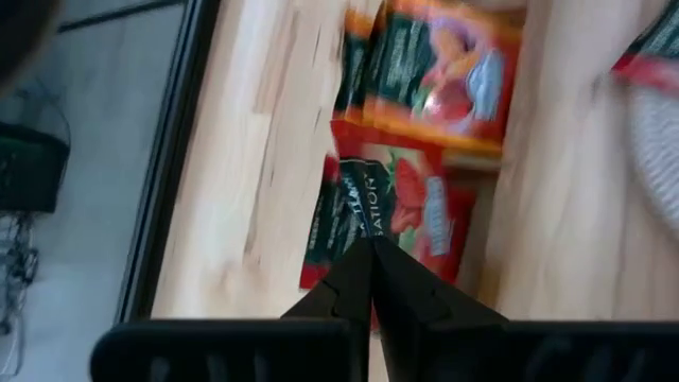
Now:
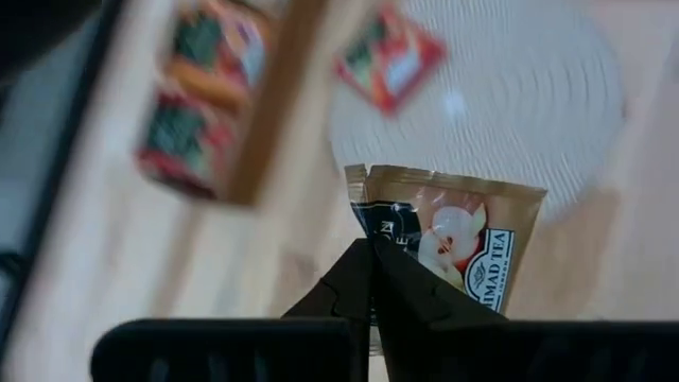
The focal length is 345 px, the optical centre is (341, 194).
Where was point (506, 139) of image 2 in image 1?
out of view
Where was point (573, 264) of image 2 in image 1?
out of view
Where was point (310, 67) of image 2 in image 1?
[549, 98]
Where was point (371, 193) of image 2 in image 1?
moved
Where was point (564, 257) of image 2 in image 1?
out of view
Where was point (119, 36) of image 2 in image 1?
[205, 109]
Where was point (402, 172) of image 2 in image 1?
moved
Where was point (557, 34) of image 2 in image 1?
out of view
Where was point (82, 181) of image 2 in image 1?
[175, 310]
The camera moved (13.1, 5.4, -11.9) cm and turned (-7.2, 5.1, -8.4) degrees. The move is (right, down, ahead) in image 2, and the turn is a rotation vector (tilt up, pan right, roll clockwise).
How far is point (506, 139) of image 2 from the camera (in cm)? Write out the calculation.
Match in image 1: out of view, so can't triangulate
Depth by eye ≈ 23.3 cm
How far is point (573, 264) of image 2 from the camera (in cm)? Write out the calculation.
Match in image 1: out of view, so can't triangulate
Depth by eye ≈ 21.5 cm
